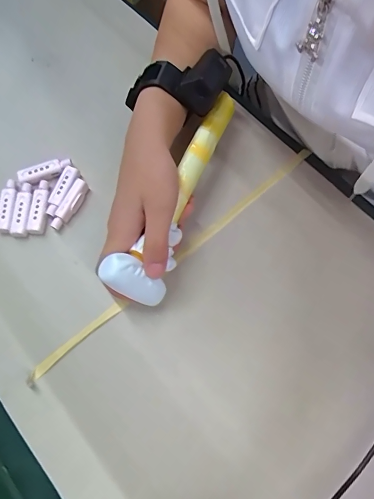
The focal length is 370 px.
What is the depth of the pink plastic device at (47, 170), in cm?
39.1
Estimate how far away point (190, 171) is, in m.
0.33
